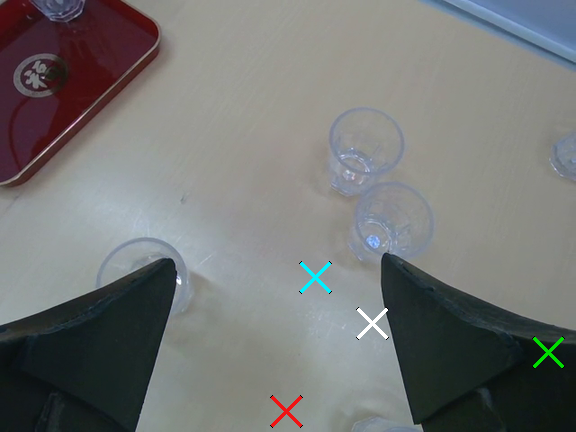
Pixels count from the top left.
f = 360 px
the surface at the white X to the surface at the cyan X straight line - 0.07 m
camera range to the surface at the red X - 0.30 m
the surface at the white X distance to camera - 0.32 m
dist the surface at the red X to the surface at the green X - 0.28 m
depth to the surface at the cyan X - 0.33 m
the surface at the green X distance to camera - 0.05 m
